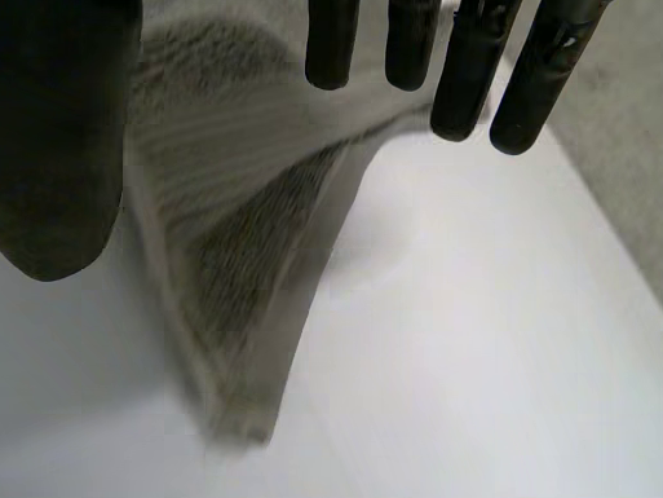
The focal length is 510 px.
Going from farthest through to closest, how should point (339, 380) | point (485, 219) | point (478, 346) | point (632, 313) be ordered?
point (632, 313) > point (485, 219) > point (478, 346) > point (339, 380)

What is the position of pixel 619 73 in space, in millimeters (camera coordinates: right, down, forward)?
(323, -197, 561)

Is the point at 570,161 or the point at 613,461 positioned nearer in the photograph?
the point at 613,461

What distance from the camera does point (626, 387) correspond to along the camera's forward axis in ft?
1.300

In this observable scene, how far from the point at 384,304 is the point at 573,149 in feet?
1.569

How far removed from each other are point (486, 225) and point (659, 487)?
0.707 feet

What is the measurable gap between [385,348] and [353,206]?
71mm

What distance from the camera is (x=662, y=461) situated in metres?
0.382

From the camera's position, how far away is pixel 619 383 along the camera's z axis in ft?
1.281

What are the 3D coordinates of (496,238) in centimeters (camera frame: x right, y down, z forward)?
(11.5, -0.7, 35.4)

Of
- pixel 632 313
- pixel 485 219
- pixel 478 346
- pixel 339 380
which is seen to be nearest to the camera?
pixel 339 380

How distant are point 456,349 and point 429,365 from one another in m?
0.027

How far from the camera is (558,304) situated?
0.377 m

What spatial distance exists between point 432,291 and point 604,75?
452 millimetres

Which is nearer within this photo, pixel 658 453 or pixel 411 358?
pixel 411 358

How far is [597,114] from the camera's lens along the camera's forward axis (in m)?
0.584

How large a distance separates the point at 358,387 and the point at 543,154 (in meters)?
0.427

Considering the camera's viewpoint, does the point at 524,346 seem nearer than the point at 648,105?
Yes

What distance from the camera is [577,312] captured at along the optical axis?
398mm

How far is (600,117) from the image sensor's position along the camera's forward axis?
584 millimetres

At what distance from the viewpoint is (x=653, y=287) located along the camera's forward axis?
1.966 feet

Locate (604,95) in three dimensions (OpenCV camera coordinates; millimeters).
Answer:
(313, -176, 576)

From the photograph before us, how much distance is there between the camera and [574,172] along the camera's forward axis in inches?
23.74
